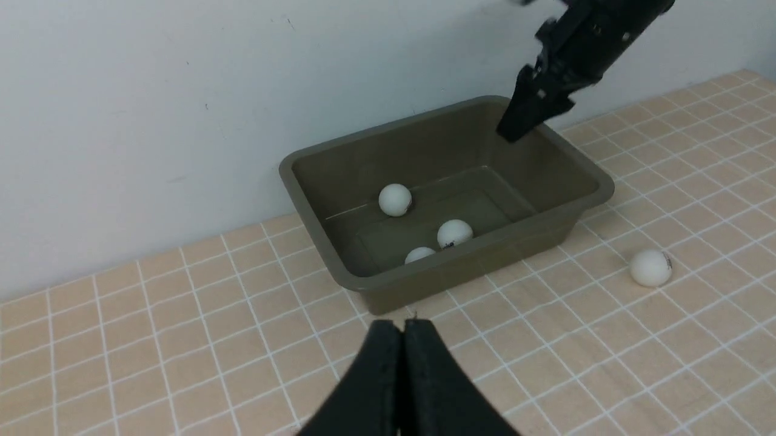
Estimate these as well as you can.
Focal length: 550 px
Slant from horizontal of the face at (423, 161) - 87 degrees
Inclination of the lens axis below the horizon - 41 degrees
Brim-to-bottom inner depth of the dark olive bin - 9.4 cm
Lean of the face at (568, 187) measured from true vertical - 11 degrees
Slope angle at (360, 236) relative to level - 0 degrees
